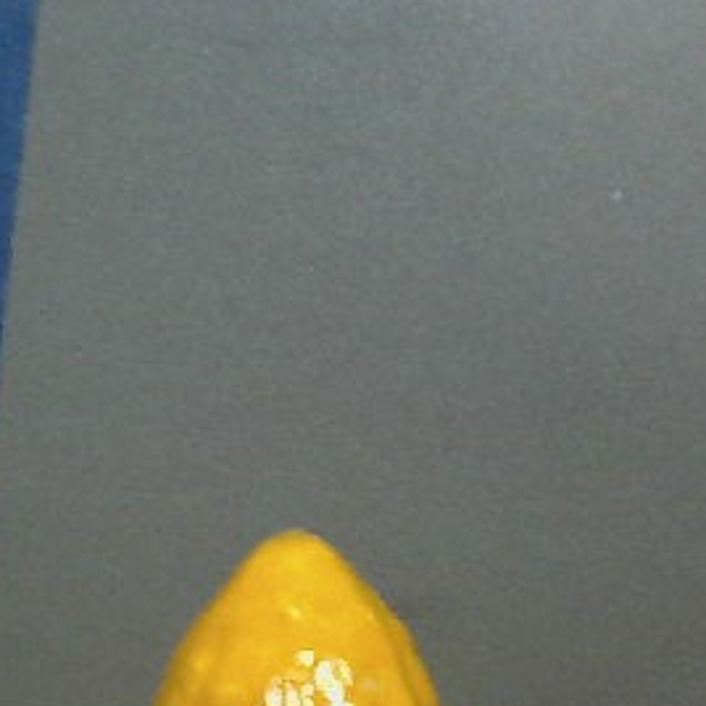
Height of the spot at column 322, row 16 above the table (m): 0.00
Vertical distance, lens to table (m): 0.19
